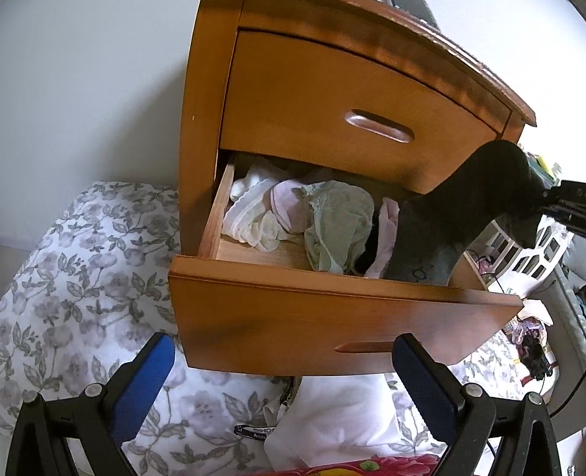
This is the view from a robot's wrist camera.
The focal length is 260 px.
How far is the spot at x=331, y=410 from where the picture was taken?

11.0 in

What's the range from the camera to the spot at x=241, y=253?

11.4 in

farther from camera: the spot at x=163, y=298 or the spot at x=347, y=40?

the spot at x=163, y=298

